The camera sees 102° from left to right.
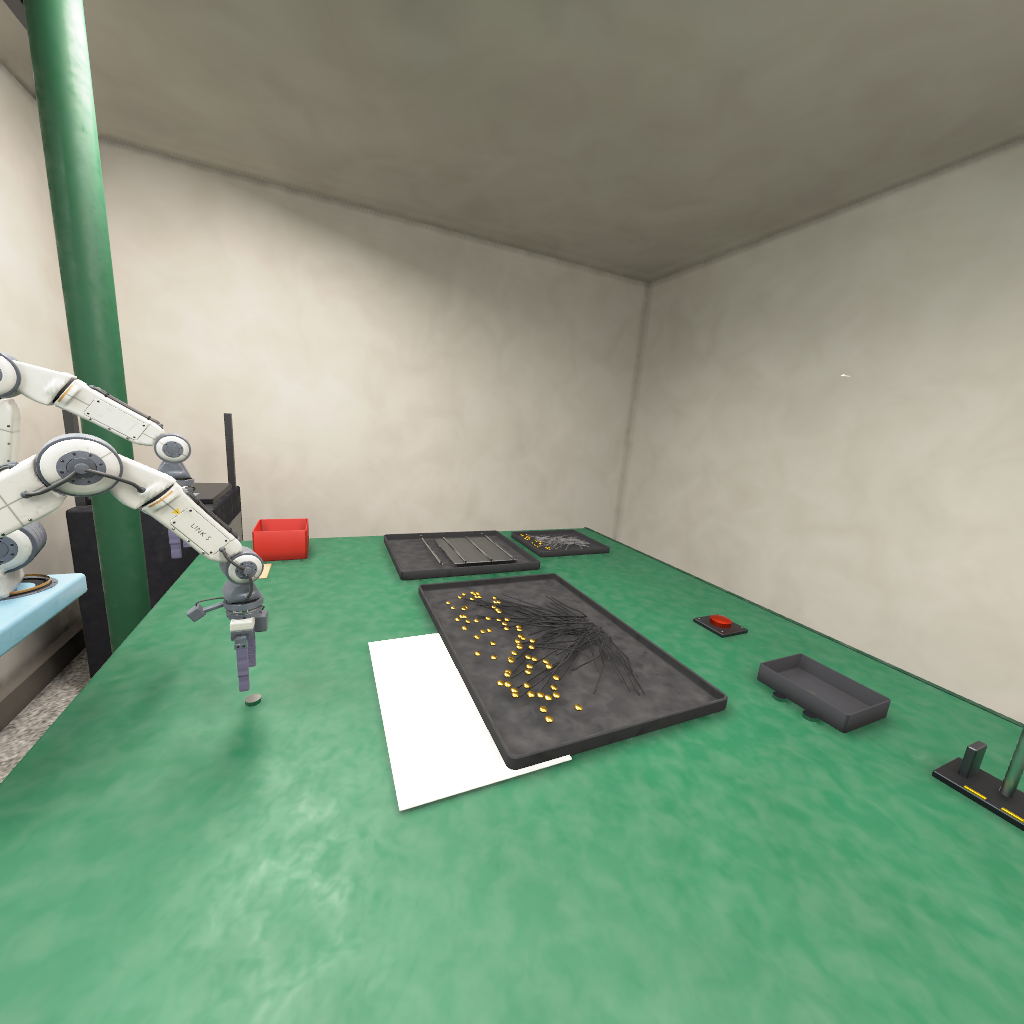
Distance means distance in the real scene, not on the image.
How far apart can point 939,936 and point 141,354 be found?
13.040ft

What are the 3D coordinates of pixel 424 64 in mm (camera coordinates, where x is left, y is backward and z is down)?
(365, -1736, -1866)

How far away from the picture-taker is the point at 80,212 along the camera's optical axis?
133.4cm

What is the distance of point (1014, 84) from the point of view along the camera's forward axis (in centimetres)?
161.9

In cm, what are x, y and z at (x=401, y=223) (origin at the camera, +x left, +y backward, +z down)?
(82.3, -310.1, -215.0)

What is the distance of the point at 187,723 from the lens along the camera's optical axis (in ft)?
2.741

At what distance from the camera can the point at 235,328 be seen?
2.843 m

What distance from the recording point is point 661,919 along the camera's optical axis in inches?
22.06

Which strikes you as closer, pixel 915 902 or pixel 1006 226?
pixel 915 902

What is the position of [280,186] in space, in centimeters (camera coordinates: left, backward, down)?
(154.3, -277.3, -216.9)

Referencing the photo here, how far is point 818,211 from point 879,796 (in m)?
3.249

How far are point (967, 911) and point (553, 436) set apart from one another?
3652 millimetres

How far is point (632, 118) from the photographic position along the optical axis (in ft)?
6.382

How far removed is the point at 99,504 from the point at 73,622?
4.838 ft

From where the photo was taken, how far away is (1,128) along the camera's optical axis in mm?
1900

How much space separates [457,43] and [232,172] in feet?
6.284

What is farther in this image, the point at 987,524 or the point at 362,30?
the point at 987,524

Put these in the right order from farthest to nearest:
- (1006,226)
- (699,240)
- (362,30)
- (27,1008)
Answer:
(699,240)
(1006,226)
(362,30)
(27,1008)

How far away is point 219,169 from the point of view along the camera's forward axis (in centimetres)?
263.5

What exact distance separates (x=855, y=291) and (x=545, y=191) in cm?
196.8

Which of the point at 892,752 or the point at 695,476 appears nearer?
the point at 892,752

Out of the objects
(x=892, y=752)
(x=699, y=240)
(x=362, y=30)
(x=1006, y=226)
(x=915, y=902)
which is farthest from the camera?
(x=699, y=240)

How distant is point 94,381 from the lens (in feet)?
4.697
